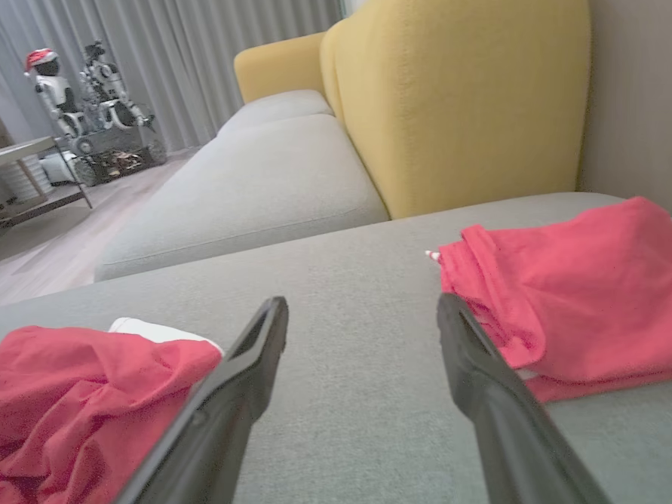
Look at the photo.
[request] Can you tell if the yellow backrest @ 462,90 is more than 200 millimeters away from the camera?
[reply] yes
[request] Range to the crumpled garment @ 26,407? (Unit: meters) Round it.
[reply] 0.23 meters
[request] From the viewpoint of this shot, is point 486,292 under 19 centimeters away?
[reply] no
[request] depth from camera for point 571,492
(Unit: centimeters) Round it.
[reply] 5 centimeters
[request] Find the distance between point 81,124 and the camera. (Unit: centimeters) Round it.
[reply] 336 centimeters
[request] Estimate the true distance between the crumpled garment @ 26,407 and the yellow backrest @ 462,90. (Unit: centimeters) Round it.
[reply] 58 centimeters
